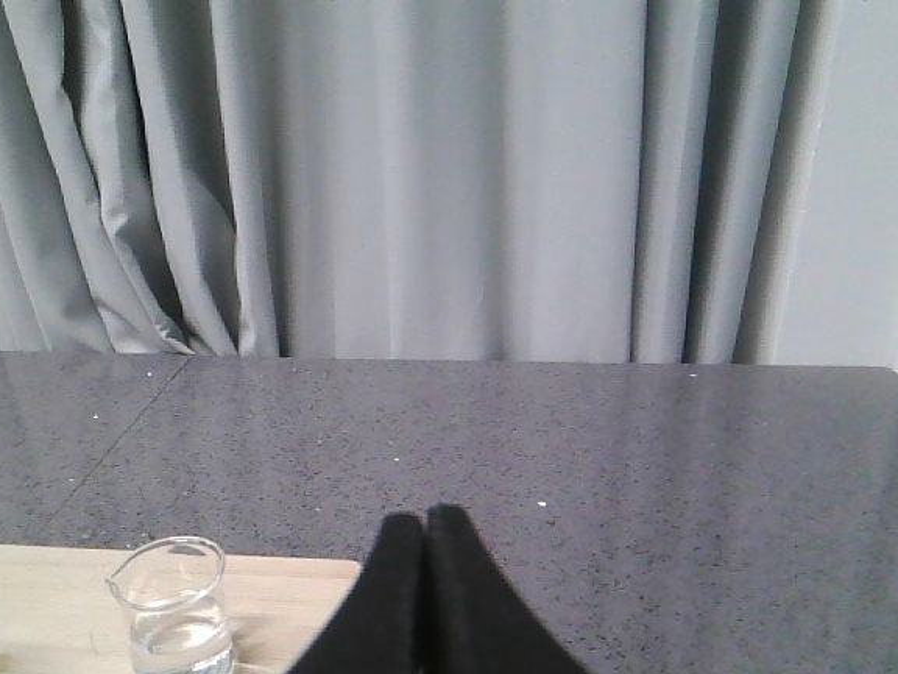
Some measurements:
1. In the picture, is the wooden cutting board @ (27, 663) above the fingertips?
no
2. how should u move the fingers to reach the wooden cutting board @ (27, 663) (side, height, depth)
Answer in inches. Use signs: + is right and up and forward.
-7.6, -7.9, 8.0
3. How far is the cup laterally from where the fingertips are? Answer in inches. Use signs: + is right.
-4.7
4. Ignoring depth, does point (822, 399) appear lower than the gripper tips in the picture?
no
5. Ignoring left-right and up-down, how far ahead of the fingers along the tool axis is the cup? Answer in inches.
7.9
